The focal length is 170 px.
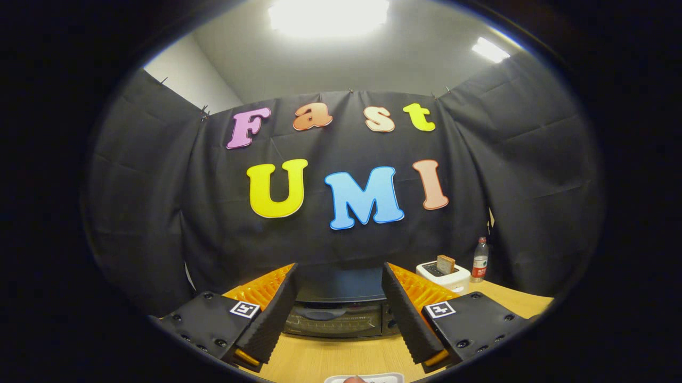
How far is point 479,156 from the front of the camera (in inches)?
28.07

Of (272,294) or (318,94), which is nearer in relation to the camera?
(272,294)

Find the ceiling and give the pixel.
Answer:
(346, 58)

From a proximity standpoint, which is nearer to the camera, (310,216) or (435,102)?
(310,216)

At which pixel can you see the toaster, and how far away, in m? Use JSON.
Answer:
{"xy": [441, 278], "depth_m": 0.369}

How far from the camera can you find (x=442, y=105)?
936 millimetres

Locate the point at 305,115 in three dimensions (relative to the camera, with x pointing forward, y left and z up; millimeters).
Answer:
(907, 245, 543)

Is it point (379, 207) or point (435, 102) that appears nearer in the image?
point (379, 207)

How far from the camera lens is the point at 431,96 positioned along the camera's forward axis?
1.001 meters

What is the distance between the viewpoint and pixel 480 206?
2.361 ft

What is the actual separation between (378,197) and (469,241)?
60.2 cm

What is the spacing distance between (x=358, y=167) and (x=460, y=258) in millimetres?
804

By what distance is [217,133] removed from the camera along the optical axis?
31.97 inches

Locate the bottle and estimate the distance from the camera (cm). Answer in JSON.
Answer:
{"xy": [480, 261], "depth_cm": 44.0}

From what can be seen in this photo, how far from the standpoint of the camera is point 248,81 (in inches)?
61.87

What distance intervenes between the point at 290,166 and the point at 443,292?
0.842 metres

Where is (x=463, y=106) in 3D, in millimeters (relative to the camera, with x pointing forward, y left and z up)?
(762, -766, 653)

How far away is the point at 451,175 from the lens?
836 mm

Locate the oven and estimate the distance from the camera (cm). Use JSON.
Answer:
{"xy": [341, 308], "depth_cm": 29.6}

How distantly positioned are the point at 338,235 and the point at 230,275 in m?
0.641

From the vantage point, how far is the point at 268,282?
0.101 metres

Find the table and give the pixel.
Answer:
[341,356]
